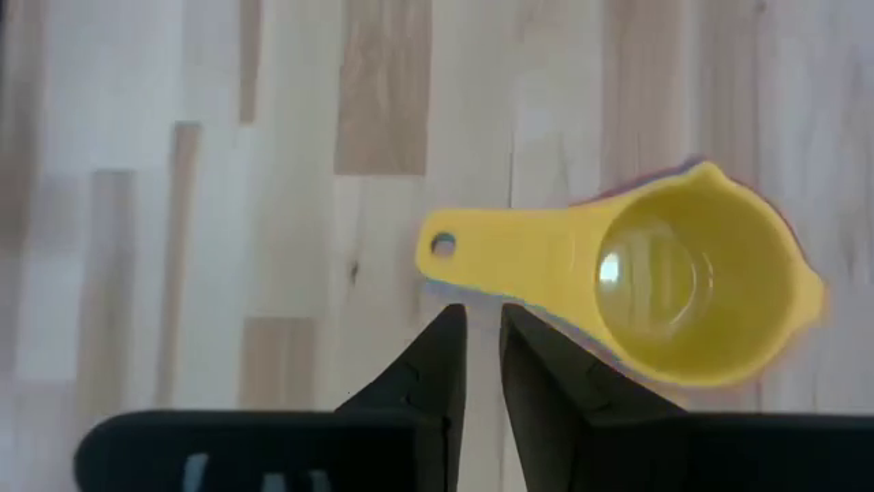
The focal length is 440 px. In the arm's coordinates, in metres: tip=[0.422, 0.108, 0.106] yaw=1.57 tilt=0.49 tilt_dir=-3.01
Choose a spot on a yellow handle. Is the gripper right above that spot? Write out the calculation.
Yellow handle: pixel (492, 253)
Spot straight below the gripper: (478, 315)
Gap right in the image ≈ 0.005 m
Gap up in the image ≈ 0.026 m
Image right, in the arm's axes = (cos(yaw), sin(yaw)) = (cos(1.57), sin(1.57)) = (0.001, 1.000)
Image up, in the arm's axes = (-sin(yaw), cos(yaw)) = (-1.000, 0.001)
Move = gap right × image right + gap up × image up = 0.005 × (0.001, 1.000) + 0.026 × (-1.000, 0.001) = (-0.026, 0.005) m
New position = tip + move = (0.422, 0.108) + (-0.026, 0.005) = (0.396, 0.113) m
Length of the move = √((-0.026)² + 0.005²) = 0.026 m
Lined up (within 0.02 m)? 0.026 ≥ 0.02, so no
